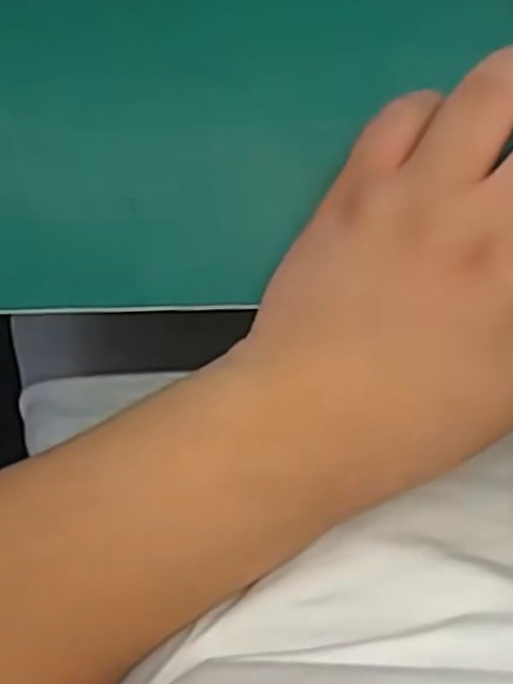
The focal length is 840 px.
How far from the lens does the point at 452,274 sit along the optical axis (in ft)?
0.784

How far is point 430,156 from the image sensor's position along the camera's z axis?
24.5 centimetres

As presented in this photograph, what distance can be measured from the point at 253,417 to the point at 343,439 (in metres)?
0.030

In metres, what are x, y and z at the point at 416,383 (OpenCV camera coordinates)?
(0.049, 0.013, 0.250)

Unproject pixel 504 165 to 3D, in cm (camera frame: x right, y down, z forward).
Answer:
(7.1, -5.0, 23.4)

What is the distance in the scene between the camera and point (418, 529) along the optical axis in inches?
11.10

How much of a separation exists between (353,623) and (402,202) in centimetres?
13.1

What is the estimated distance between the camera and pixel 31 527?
0.278m

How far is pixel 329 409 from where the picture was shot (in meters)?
0.252

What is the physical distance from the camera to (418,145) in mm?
247

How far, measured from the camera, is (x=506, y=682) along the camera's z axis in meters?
0.231

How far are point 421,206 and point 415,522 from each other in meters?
0.110

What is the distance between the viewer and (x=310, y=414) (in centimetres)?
25.6

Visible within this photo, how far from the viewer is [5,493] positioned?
11.16 inches

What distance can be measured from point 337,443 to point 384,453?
0.018 metres

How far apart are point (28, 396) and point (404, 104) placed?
32.9 cm

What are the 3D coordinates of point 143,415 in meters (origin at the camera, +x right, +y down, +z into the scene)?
(-0.037, 0.025, 0.285)
